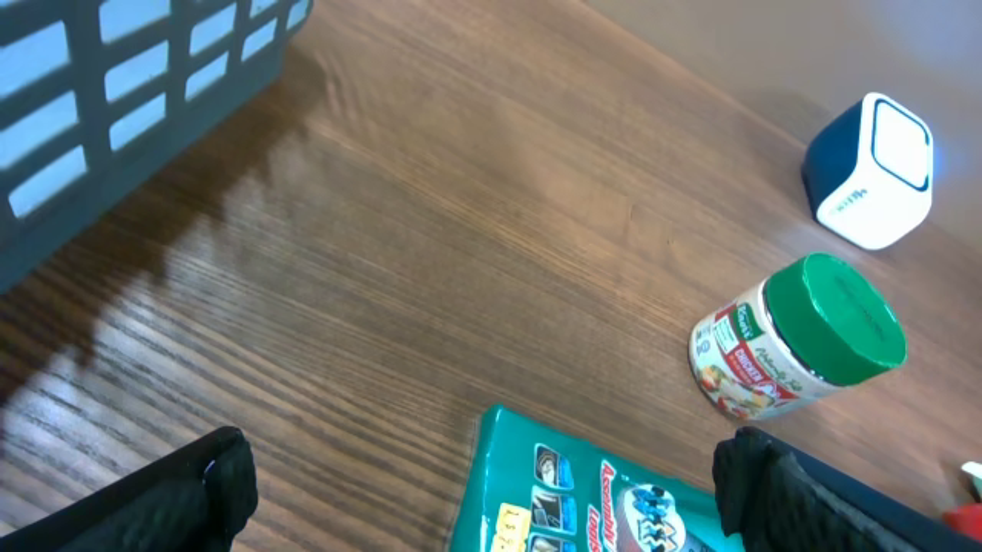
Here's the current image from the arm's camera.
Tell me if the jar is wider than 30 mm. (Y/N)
Y
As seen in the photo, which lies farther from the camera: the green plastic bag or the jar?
jar
